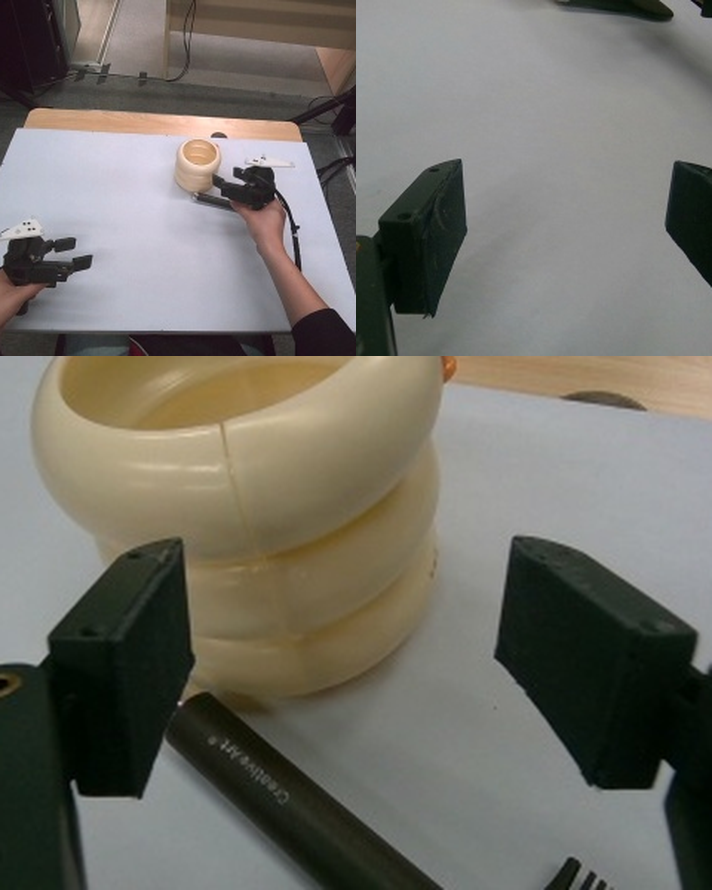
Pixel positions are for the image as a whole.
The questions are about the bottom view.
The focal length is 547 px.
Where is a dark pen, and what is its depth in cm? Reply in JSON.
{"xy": [299, 798], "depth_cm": 14.1}
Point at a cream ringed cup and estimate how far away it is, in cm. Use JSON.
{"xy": [246, 477], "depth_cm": 10.8}
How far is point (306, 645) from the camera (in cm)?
15.4
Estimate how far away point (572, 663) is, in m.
0.08
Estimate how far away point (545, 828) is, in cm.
14.2
